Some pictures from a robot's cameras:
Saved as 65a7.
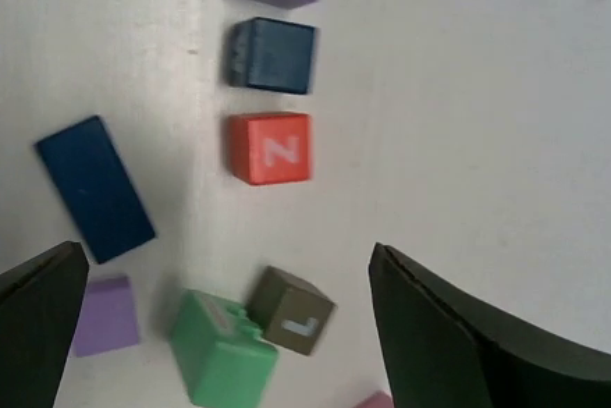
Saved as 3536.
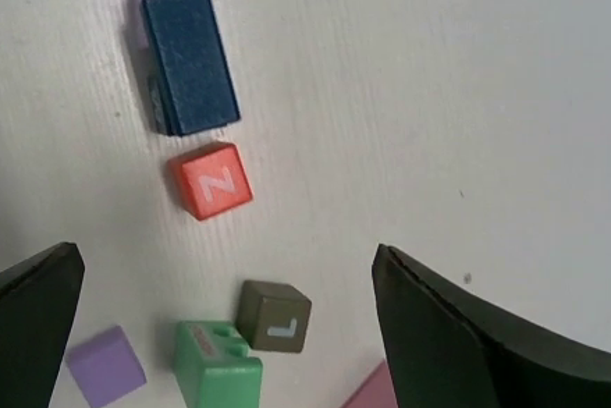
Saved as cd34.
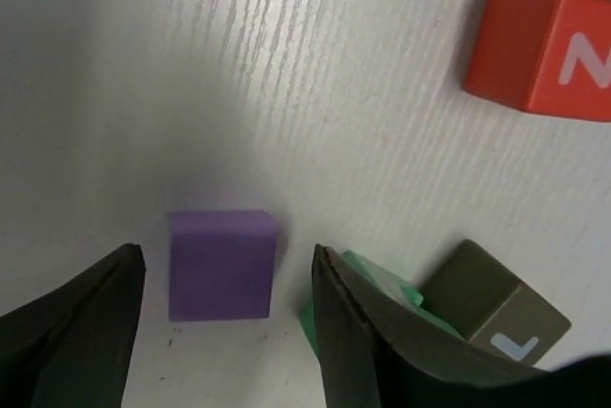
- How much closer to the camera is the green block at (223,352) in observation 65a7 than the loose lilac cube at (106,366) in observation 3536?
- 5.3 centimeters
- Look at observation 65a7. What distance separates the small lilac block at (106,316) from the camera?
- 24.5 centimeters
